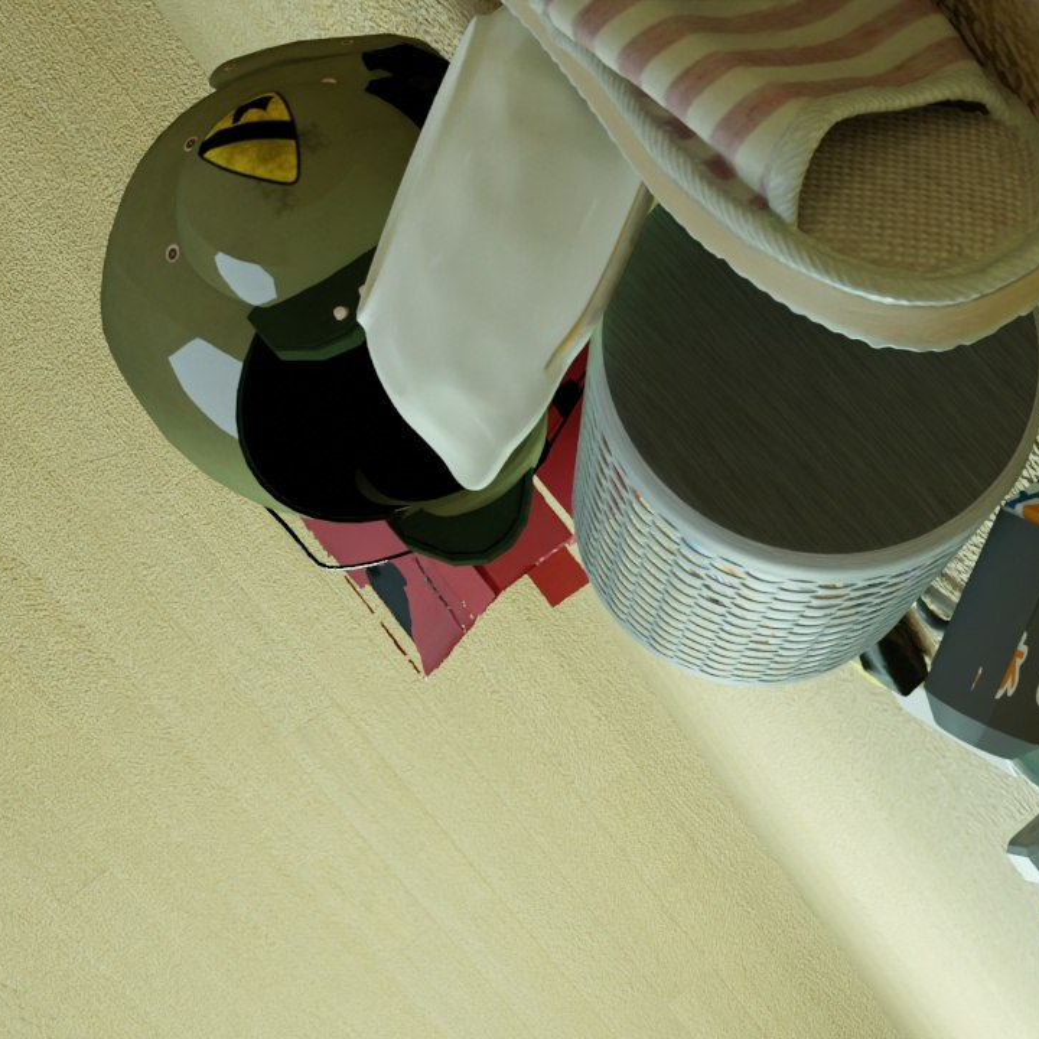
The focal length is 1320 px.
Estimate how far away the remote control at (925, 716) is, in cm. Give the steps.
Opposite edges: (915, 689), (1015, 777)
True span parallel to the image plane: about 8.5 cm
Span in the image = sqrt((1015 - 915)^2 + (777 - 689)^2) = 133 px
Distance = focal length * true span / span in the image = 1320 * 8.5 / 133 = 84.4 cm
